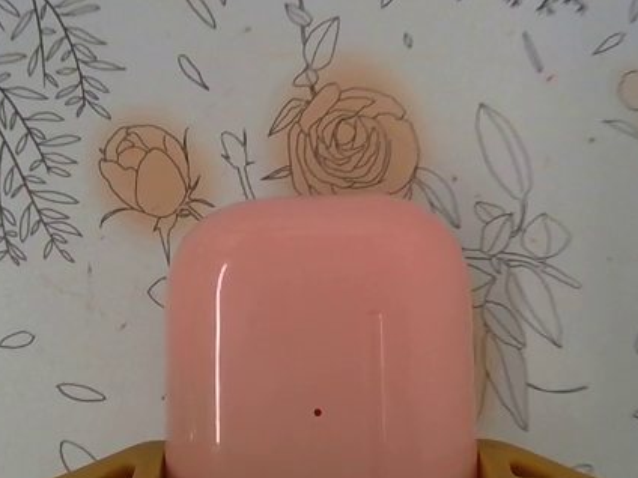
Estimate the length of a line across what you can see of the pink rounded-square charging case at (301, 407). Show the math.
Real size ≈ 4.2 cm
Opposite edges: (167, 412), (472, 401)
Size in pixels = sqrt((472 - 167)^2 + (412 - 401)^2) = 305 px
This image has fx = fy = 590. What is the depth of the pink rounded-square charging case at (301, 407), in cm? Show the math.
Distance = focal length * real size / size in pixels = 590 * 4.2 / 305 = 8.1 cm
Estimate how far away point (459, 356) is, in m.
0.082
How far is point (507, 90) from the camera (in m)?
0.121
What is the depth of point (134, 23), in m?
0.117
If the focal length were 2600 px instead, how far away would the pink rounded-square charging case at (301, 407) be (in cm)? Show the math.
Distance = focal length * real size / size in pixels = 2600 * 4.2 / 305 = 35.8 cm
